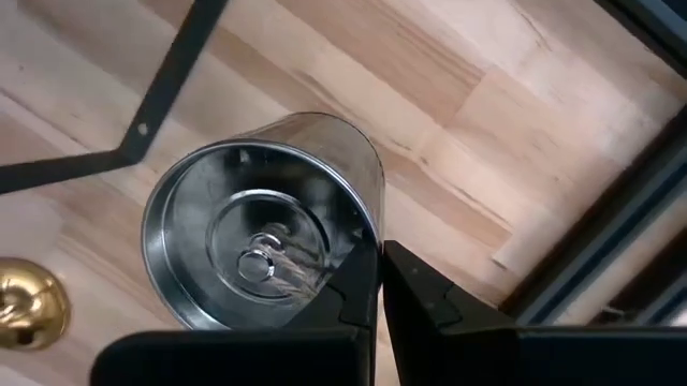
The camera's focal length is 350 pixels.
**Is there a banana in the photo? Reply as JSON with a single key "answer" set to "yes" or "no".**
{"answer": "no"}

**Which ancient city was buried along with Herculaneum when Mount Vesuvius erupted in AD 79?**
Pompeii

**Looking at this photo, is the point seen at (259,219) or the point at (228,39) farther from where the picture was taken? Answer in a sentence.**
From the camera's viewpoint, the farther of the point seen at (259,219) and the point at (228,39) is the point at (228,39).

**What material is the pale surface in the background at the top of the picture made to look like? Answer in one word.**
Wood

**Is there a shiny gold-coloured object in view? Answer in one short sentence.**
Yes, there is a shiny gold-coloured object in view.

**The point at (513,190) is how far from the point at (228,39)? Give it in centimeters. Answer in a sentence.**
As the crow flies, the point at (228,39) to the point at (513,190) is 19.0 centimeters.

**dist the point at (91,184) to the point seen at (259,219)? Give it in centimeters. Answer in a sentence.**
The Euclidean distance from the point at (91,184) to the point seen at (259,219) measures 16.7 centimeters.

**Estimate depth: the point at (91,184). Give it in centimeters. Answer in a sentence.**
The point at (91,184) appears at a camera distance of 21.4 centimeters.

